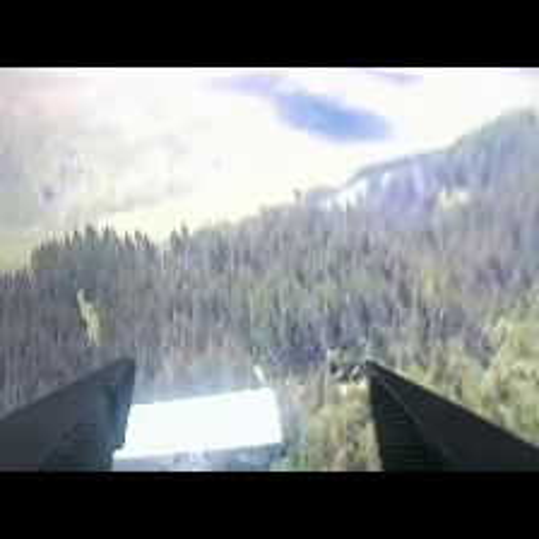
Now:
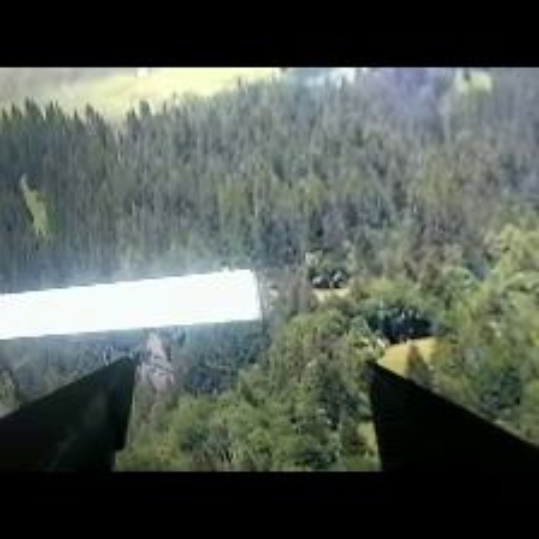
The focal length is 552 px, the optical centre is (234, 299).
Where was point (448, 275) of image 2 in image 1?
[455, 365]
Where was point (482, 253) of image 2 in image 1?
[482, 345]
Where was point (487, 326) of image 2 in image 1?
[497, 411]
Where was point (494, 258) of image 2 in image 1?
[493, 350]
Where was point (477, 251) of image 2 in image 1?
[477, 343]
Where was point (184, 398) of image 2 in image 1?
hidden
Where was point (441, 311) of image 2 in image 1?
[452, 395]
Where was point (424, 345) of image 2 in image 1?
hidden
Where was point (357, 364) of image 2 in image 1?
hidden
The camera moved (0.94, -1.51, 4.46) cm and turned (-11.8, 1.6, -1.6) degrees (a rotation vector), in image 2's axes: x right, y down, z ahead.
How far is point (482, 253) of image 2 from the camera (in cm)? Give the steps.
Same point in image 1: (482, 345)
Lens distortion: small
Corrected for the turn = (482, 345) rotated by (11.8, -1.6, 1.6) degrees = (465, 238)
Shift in x = 465 − 482 = -17 px
Pixels from centre = 465 − 234 = 231 px
Depth = (focal length × move right − pixels from centre × move ahead) ÷ shift = (552 × 0.94 − 231 × 4.46) ÷ (-17) = (518.88 − 1030.26) ÷ (-17) = -511.38 ÷ (-17) = 30.1 cm
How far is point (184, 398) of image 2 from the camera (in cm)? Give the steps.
Same point in image 1: hidden, so can't triangulate
Estimated depth ≈ 35.2 cm
